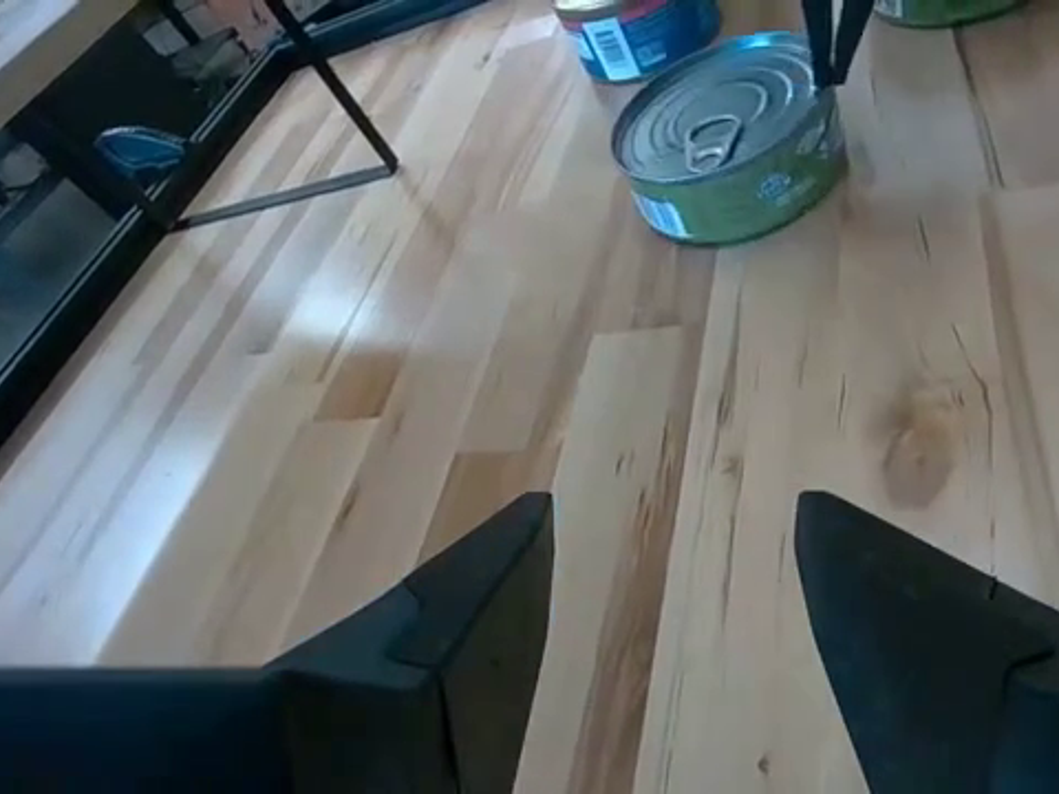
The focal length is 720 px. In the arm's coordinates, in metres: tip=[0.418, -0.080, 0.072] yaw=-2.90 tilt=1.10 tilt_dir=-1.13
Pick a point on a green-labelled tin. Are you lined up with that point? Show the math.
Green-labelled tin: pixel (729, 135)
Going straight down, the gripper lands at: (791, 696)
Offset right in the picture ≈ 0.015 m, after correcting for the viewing angle (in raw pixels, the point is left of the landing spot)
Offset up in the picture ≈ 0.181 m
Picture right, in the arm's axes = (cos(yaw), sin(yaw)) = (cos(-2.90), sin(-2.90)) = (-0.971, -0.239)
Picture up, in the arm's axes = (-sin(yaw), cos(yaw)) = (0.239, -0.971)
Move = offset right * picture right + offset up * picture up = 0.015 * (-0.971, -0.239) + 0.181 * (0.239, -0.971) = (0.029, -0.179) m
Goal = tip + move = (0.418, -0.080) + (0.029, -0.179) = (0.447, -0.259) m
Length of the move = sqrt(0.029^2 + (-0.179)^2) = 0.181 m
Lined up (within 0.02 m)? 0.181 >= 0.02, so no
